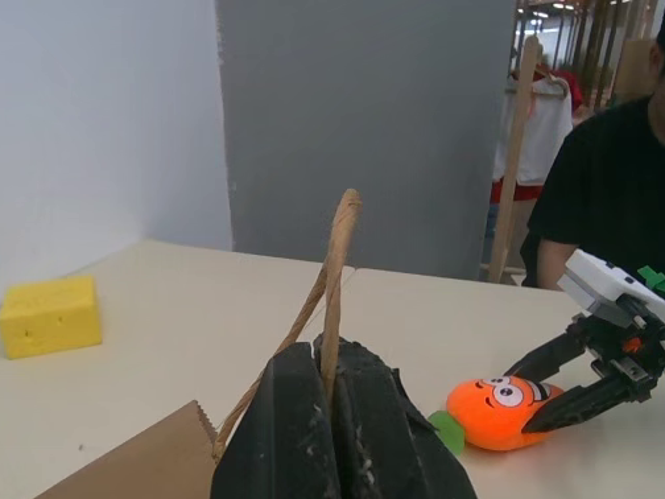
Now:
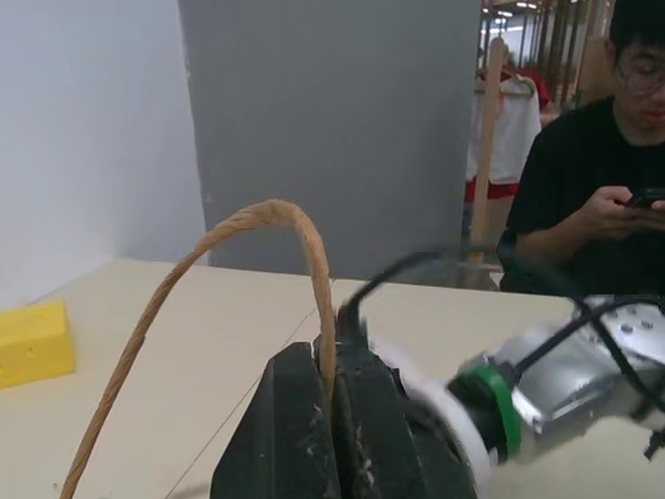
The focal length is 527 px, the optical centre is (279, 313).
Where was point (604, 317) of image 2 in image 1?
moved
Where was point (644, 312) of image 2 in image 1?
moved
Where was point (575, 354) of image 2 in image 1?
moved
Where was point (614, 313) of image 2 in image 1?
moved
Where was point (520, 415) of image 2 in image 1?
moved
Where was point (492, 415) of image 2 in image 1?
moved
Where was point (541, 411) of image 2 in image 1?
moved
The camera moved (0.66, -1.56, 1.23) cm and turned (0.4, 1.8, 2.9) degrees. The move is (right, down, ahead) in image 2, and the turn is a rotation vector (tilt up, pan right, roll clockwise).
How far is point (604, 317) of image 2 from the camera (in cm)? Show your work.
Same point in image 1: it moved, so can't triangulate
Estimated depth: about 28.4 cm
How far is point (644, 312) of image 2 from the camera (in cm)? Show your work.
Same point in image 1: it moved, so can't triangulate
Estimated depth: about 28.1 cm
